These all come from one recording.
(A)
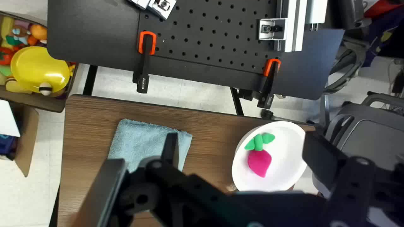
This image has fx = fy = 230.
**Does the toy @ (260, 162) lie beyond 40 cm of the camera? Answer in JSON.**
{"value": true}

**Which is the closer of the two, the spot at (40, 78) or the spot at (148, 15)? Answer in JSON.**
{"value": "spot at (148, 15)"}

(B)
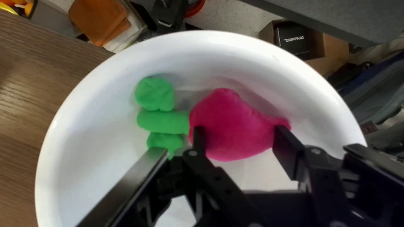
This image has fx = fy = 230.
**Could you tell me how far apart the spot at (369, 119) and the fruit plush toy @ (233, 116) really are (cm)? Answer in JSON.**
{"value_cm": 68.5}

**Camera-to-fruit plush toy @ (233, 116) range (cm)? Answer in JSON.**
{"value_cm": 15.8}

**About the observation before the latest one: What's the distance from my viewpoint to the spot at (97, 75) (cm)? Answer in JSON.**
{"value_cm": 115.1}

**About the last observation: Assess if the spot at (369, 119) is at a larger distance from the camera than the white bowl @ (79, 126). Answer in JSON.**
{"value": true}

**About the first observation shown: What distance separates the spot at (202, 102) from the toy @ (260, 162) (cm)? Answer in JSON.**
{"value_cm": 78.8}

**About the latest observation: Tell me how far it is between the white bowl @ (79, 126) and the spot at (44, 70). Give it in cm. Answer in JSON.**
{"value_cm": 8.9}

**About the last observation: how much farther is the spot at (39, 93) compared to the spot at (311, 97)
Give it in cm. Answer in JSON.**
{"value_cm": 7.0}

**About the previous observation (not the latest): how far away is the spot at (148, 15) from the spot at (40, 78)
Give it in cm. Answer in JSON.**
{"value_cm": 69.9}

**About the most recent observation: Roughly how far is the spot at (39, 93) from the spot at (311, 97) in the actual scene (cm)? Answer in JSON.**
{"value_cm": 23.2}

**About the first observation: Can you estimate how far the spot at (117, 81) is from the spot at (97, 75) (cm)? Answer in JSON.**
{"value_cm": 9.4}

